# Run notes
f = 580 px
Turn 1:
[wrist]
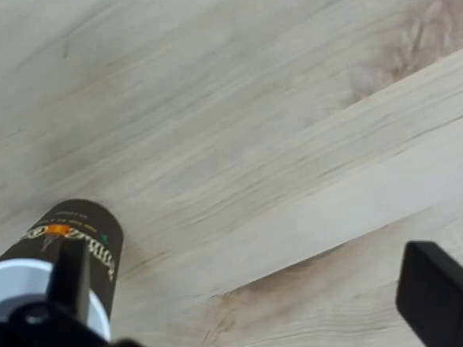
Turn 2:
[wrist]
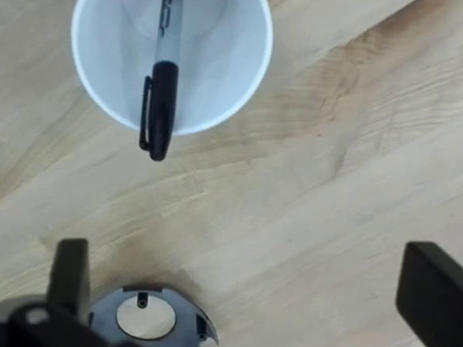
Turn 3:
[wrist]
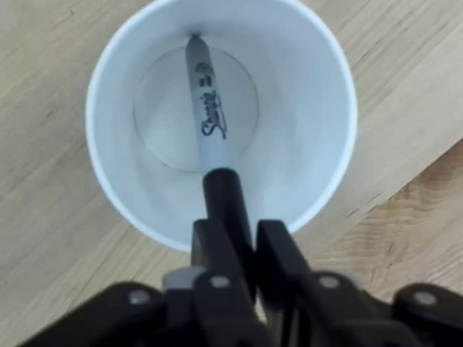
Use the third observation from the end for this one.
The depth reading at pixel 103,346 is 9.5 cm.
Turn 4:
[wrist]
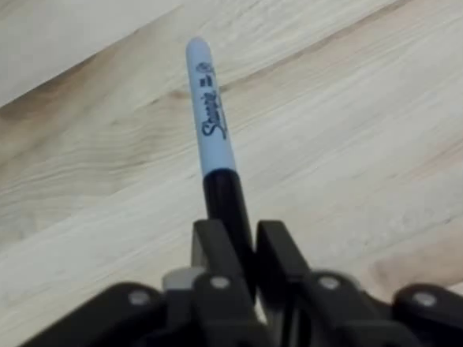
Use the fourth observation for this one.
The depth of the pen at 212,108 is 20.7 cm.
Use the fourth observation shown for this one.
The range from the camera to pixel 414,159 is 39.6 cm.
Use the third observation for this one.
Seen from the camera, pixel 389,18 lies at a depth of 30.4 cm.
